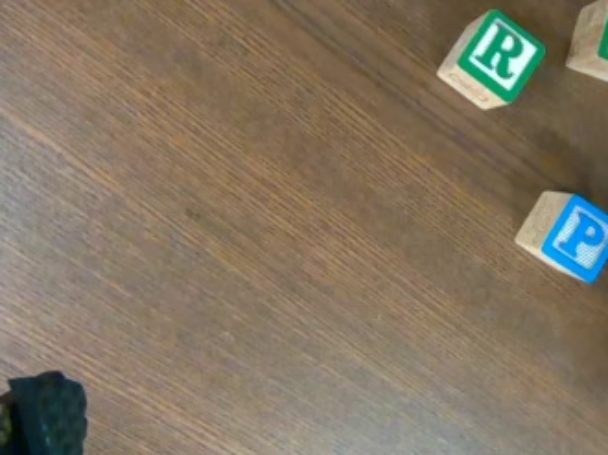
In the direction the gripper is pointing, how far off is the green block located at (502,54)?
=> Approx. 18.4 cm.
